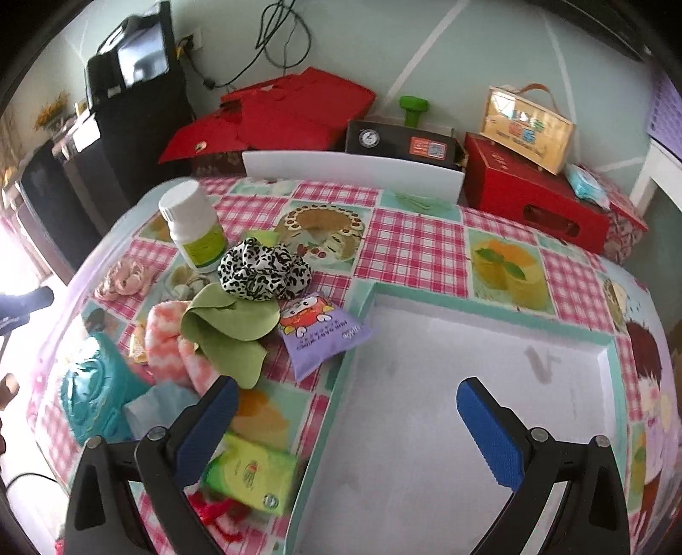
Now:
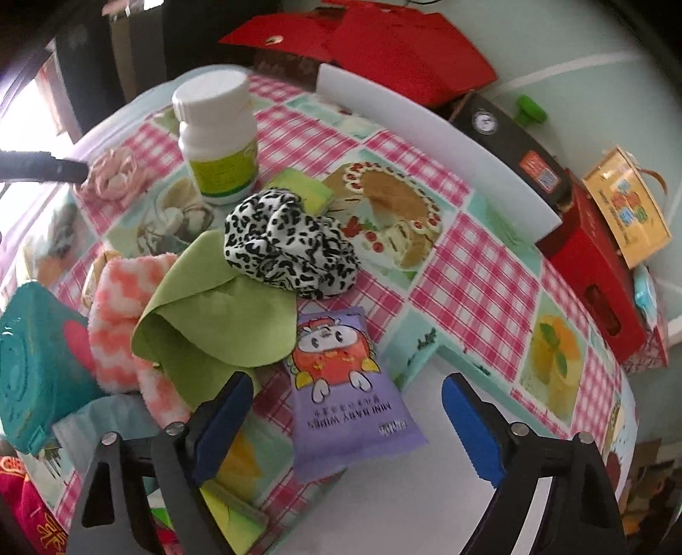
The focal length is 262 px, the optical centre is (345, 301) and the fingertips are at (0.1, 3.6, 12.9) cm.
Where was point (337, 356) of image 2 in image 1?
[307, 311]
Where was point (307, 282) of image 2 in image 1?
[276, 283]
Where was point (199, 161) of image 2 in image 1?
[188, 243]
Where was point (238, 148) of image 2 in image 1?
[209, 228]
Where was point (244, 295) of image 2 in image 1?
[243, 308]
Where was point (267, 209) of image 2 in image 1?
[239, 252]
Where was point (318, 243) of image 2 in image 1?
[273, 256]
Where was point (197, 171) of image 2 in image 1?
[189, 251]
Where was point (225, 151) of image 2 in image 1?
[202, 232]
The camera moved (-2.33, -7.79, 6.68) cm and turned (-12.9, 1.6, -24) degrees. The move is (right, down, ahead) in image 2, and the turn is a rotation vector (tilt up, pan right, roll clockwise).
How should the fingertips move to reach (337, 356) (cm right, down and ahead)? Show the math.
Same point in image 1: (307, 311)
Lens distortion: small
Corrected for the turn = (307, 311) rotated by (12.9, -1.6, 24) degrees = (310, 235)
Shift in y = 235 - 356 = -121 px
Pixels from centre = 235 - 301 = -66 px
Depth = (focal length * move down - pixels from centre * move ahead) / shift = (262 * (-7.79) - (-66) * 6.68) / (-121) = (-2040.98 - (-440.88)) / (-121) = -1600.1 / (-121) = 13.2 cm
Right of the camera = (x - centre x) * depth / focal length = (337 - 345) * 13.2 / 262 = -0.4 cm
Down from the camera = (y - centre y) * depth / focal length = (356 - 301) * 13.2 / 262 = 2.8 cm
From the fingertips = (right, down, depth) - fingertips = (-0.4, 2.8, 13.2) - (0.1, 3.6, 12.9) = (-0.5, -0.8, 0.3) cm
Is that point where the fingertips would close? yes
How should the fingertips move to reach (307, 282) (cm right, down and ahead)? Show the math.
Same point in image 1: (276, 283)
Lens distortion: small
Corrected for the turn = (276, 283) rotated by (12.9, -1.6, 24) degrees = (291, 193)
Shift in y = 193 - 282 = -89 px
Pixels from centre = 193 - 301 = -108 px
Depth = (focal length * move down - pixels from centre * move ahead) / shift = (262 * (-7.79) - (-108) * 6.68) / (-89) = (-2040.98 - (-721.44)) / (-89) = -1319.54 / (-89) = 14.8 cm
Right of the camera = (x - centre x) * depth / focal length = (307 - 345) * 14.8 / 262 = -2.1 cm
Down from the camera = (y - centre y) * depth / focal length = (282 - 301) * 14.8 / 262 = -1.1 cm
From the fingertips = (right, down, depth) - fingertips = (-2.1, -1.1, 14.8) - (0.1, 3.6, 12.9) = (-2.2, -4.7, 1.9) cm
Is that point where the fingertips would close? no
